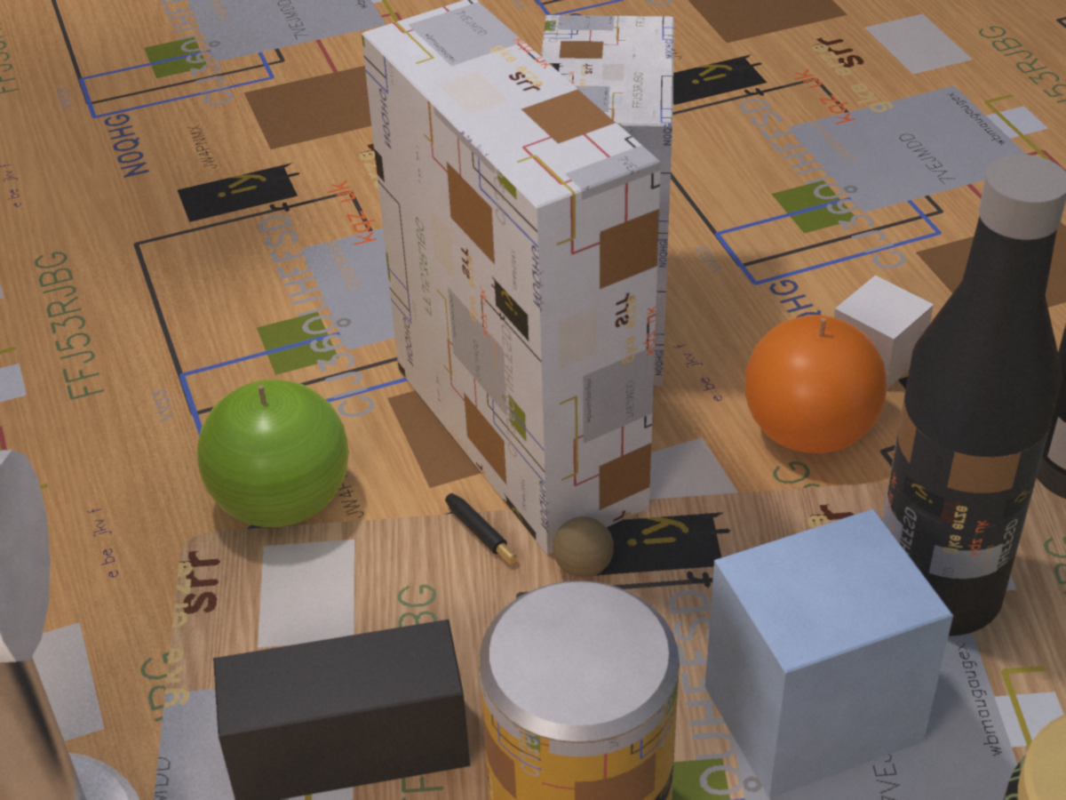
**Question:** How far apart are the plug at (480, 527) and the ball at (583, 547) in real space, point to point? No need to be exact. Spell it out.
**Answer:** two inches

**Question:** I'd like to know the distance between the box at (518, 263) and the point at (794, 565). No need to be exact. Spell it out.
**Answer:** seven inches

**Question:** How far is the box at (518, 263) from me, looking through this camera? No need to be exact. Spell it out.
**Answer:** twenty-seven inches

